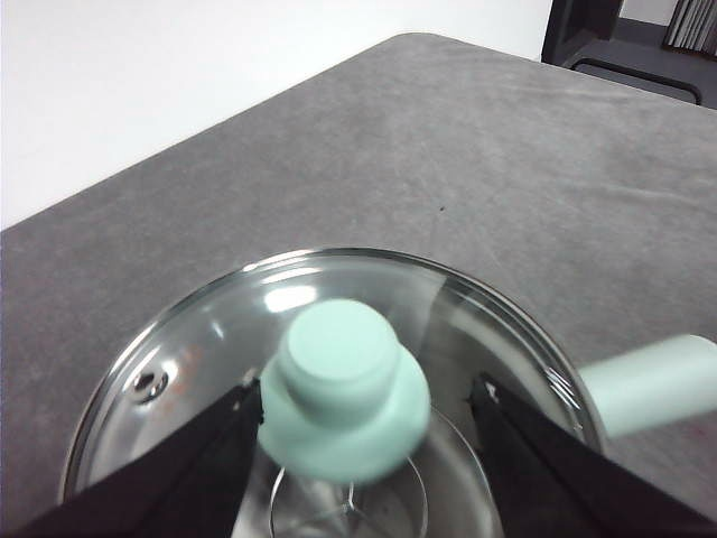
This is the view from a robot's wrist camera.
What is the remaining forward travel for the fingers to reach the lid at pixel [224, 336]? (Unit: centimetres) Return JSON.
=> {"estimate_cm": 7.1}
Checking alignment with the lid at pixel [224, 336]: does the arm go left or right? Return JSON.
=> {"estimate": "left"}
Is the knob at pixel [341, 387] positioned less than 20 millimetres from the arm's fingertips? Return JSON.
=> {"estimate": true}
